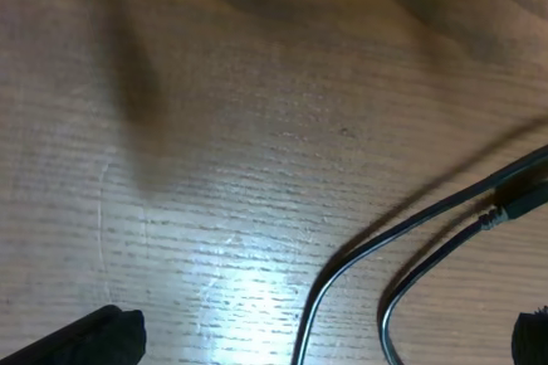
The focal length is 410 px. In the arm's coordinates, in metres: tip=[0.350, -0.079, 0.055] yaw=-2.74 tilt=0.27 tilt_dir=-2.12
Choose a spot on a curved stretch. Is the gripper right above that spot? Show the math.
Curved stretch: at (333, 269)
Spot straight below the gripper: (291, 226)
Offset right in the image: about 0.016 m
Offset up in the image: about -0.020 m
Image right, in the arm's axes = (cos(yaw), sin(yaw)) = (cos(-2.74), sin(-2.74)) = (-0.920, -0.391)
Image up, in the arm's axes = (-sin(yaw), cos(yaw)) = (0.391, -0.920)
Move = offset right * image right + offset up * image up = 0.016 * (-0.920, -0.391) + (-0.020) * (0.391, -0.920) = (-0.023, 0.012) m
New position = tip + move = (0.350, -0.079) + (-0.023, 0.012) = (0.327, -0.067) m
Length of the move = sqrt((-0.023)^2 + 0.012^2) = 0.026 m
Lined up (within 0.02 m)? 0.026 >= 0.02, so no
